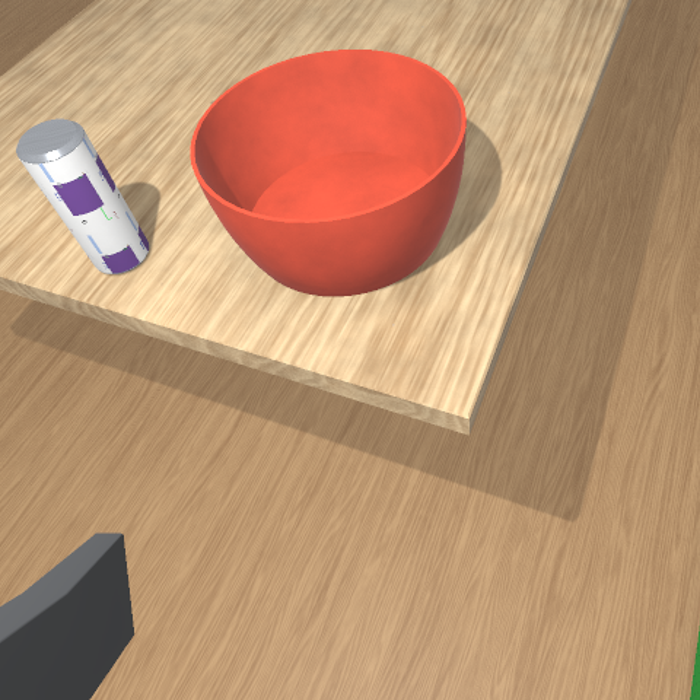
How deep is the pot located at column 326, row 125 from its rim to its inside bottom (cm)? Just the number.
9.7
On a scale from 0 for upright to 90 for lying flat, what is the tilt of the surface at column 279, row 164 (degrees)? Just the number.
18
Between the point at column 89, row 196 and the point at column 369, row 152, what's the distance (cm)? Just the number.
26.8
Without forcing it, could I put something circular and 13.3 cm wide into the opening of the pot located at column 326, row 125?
Yes.
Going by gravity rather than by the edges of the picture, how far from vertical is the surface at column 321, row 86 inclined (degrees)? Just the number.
6
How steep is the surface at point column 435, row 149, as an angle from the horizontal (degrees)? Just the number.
76
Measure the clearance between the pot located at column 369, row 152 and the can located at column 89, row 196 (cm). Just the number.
7.6
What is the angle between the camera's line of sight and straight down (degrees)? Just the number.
36
